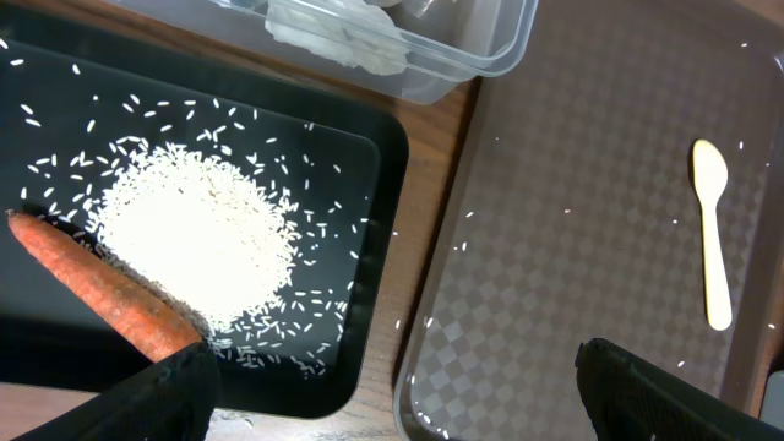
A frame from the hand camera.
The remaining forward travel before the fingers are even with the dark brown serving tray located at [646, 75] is 27 cm.
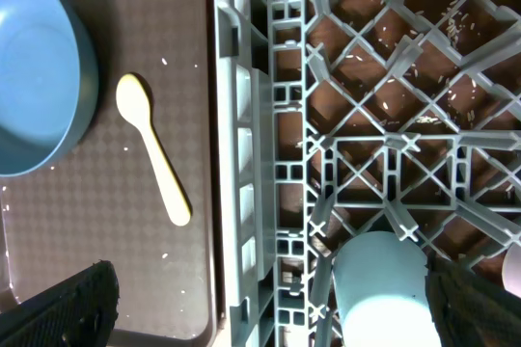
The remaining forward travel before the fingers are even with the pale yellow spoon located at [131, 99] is 24 cm.
